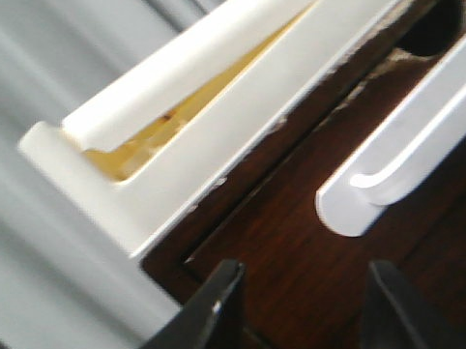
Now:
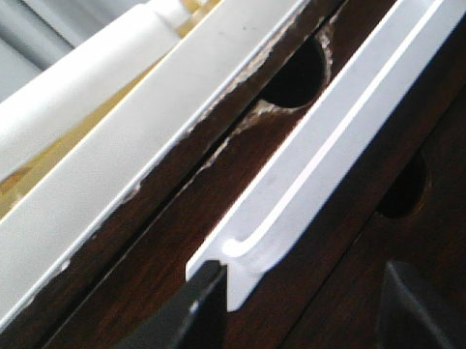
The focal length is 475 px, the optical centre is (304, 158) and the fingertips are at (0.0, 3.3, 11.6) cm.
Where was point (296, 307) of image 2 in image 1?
[411, 242]
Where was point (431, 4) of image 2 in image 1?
out of view
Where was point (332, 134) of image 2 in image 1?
out of view
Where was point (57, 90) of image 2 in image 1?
[221, 30]
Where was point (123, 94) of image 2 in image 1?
[274, 36]
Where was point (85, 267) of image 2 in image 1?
[237, 184]
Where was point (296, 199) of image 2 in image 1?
[427, 141]
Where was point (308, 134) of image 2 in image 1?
[441, 83]
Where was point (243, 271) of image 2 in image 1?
[368, 202]
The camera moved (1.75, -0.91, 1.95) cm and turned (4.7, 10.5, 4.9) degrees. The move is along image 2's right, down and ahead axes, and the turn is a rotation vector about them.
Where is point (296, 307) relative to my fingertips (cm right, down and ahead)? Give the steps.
Match in image 1: (411, 242)
Lens distortion: small
With the camera's turn undone = (411, 242) rotated by (-4.7, -10.5, -4.9) degrees = (332, 274)
Disparity in x = 332 − 296 = 36 px
Pixels from centre = 332 − 304 = 28 px
Depth = (focal length × move right − pixels from centre × move ahead) ÷ disparity = (475 × 1.75 − 28 × 1.95) ÷ 36 = (831.25 − 54.6) ÷ 36 = 776.65 ÷ 36 = 21.6 cm
Right of the camera = (x − centre x) × depth ÷ focal length = (296 − 304) × 21.6 ÷ 475 = -0.4 cm
Down from the camera = (y − centre y) × depth ÷ focal length = (307 − 158) × 21.6 ÷ 475 = 6.8 cm
From the fingertips = (right, down, depth) − fingertips = (-0.4, 6.8, 21.6) − (0.0, 3.3, 11.6) = (-0.4, 3.5, 10.0) cm
Between the fingers? no
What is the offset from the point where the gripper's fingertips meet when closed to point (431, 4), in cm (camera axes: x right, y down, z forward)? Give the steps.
Match in image 1: out of view, so can't triangulate
Depth by eye ≈ 23.4 cm
Right of the camera = (x − centre x) × depth ÷ focal length = (431 − 304) × 23.4 ÷ 475 = 6.3 cm
Down from the camera = (y − centre y) × depth ÷ focal length = (4 − 158) × 23.4 ÷ 475 = -7.6 cm
From the fingertips = (right, down, depth) − fingertips = (6.3, -7.6, 23.4) − (0.0, 3.3, 11.6) = (6.3, -10.9, 11.8) cm
Between the fingers? no
